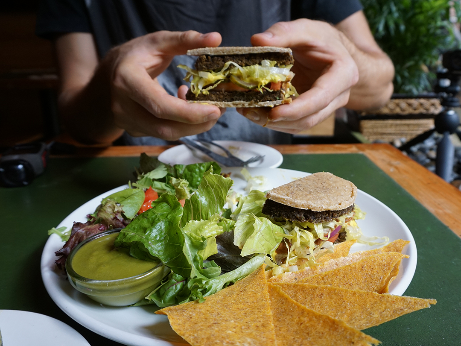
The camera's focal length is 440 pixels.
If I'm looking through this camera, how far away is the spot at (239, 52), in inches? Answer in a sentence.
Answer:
In camera coordinates, the spot at (239, 52) has a depth of 16.9 inches.
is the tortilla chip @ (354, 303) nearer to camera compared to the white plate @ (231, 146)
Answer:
Yes.
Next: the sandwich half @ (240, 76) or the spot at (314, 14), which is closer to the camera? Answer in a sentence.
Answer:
Comparing how far the sandwich half @ (240, 76) and the spot at (314, 14) are from the camera, the nearer is the sandwich half @ (240, 76).
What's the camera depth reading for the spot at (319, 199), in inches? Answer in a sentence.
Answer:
The range from the camera to the spot at (319, 199) is 14.3 inches.
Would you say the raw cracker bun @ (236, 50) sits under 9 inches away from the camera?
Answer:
No.
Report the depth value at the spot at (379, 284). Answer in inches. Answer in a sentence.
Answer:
In camera coordinates, the spot at (379, 284) has a depth of 12.3 inches.
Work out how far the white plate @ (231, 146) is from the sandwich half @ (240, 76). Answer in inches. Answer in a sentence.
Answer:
As the crow flies, the white plate @ (231, 146) to the sandwich half @ (240, 76) is 6.1 inches.
